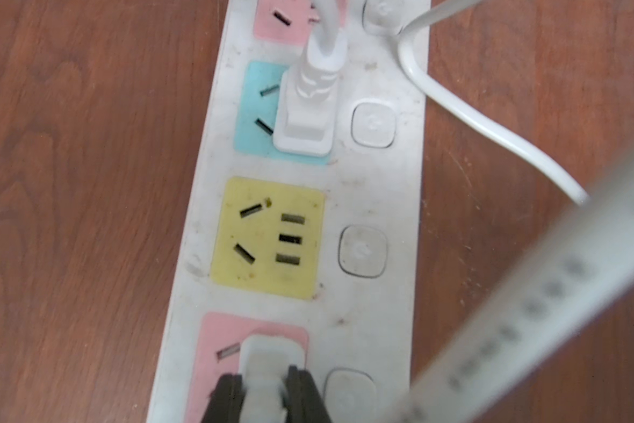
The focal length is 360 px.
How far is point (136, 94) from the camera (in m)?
0.16
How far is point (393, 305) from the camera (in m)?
0.11
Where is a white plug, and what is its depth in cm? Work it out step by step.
Pixel: (307, 106)
Endpoints: (280, 84), (337, 94)
Apparent span = sqrt((337 - 280)**2 + (94 - 84)**2) = 58 px
Physical span ~ 1.9 cm
Distance = focal length * physical span / apparent span = 360 * 1.9 / 58 = 11.8 cm
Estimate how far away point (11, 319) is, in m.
0.14
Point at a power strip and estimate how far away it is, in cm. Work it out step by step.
Pixel: (296, 260)
Endpoints: (191, 191), (416, 235)
Apparent span = sqrt((416 - 191)**2 + (235 - 191)**2) = 229 px
Physical span ~ 7.7 cm
Distance = focal length * physical span / apparent span = 360 * 7.7 / 229 = 12.1 cm
